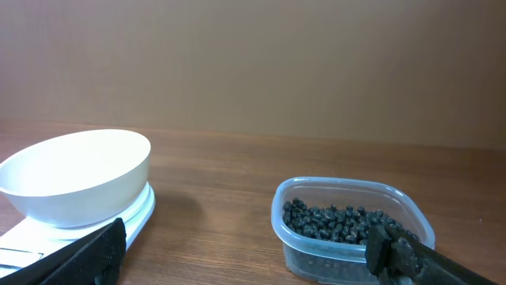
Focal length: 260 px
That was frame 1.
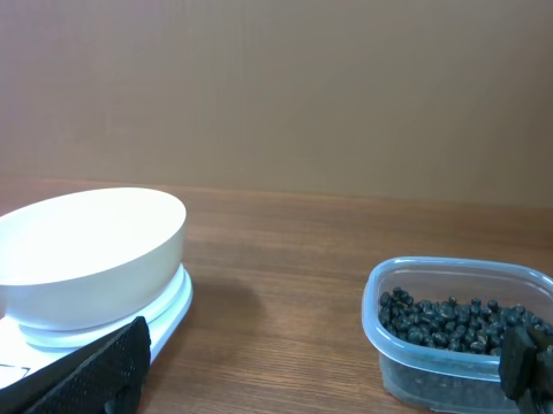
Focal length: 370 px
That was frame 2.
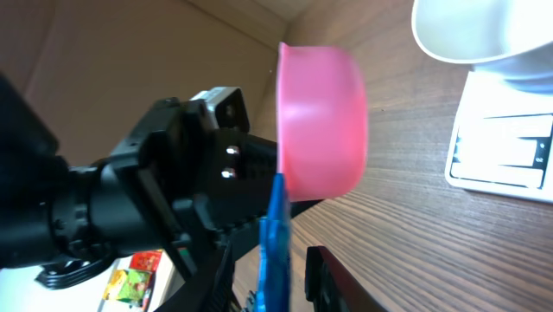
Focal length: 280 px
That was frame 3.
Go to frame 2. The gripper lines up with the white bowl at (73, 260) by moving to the left.
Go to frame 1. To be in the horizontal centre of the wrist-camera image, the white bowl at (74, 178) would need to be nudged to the right.
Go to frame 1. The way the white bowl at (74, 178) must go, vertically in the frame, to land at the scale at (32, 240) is down.
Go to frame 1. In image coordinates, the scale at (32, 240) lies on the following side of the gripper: left.
